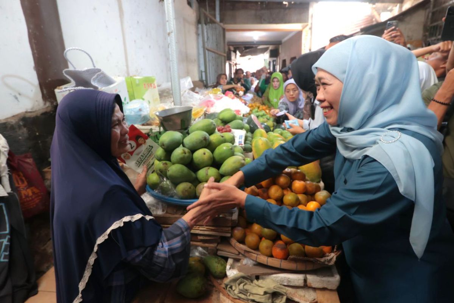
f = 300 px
Q: Q: distance between the pile of green mangoes at (x=197, y=157) and the pile of oranges at (x=289, y=199)?
A) 18.2 inches
B) 31.1 inches
A: A)
Q: Which is further off, the surface at (x=63, y=138) or the pile of oranges at (x=289, y=199)?
A) the pile of oranges at (x=289, y=199)
B) the surface at (x=63, y=138)
A: A)
Q: For this image, is the round blue plastic tray less than 100 inches away from the camera?
A) Yes
B) No
A: A)
Q: How far apart, point to point, are the plaid sleeve at (x=164, y=254) and the surface at (x=379, y=191)?
A) 88.4 inches
B) 49.9 inches
C) 28.1 inches
A: C)
Q: Is the pile of green mangoes at (x=197, y=157) at a shallower depth than the plaid sleeve?
A) Yes
B) No
A: B)
Q: Depth reading at the surface at (x=379, y=191)?
A) 37.4 inches
B) 161.9 inches
C) 77.8 inches
A: A)
Q: What's the front-to-back distance from the surface at (x=419, y=131) to the surface at (x=24, y=184), relative to the camera?
A) 36.7 inches
B) 71.5 inches
A: A)
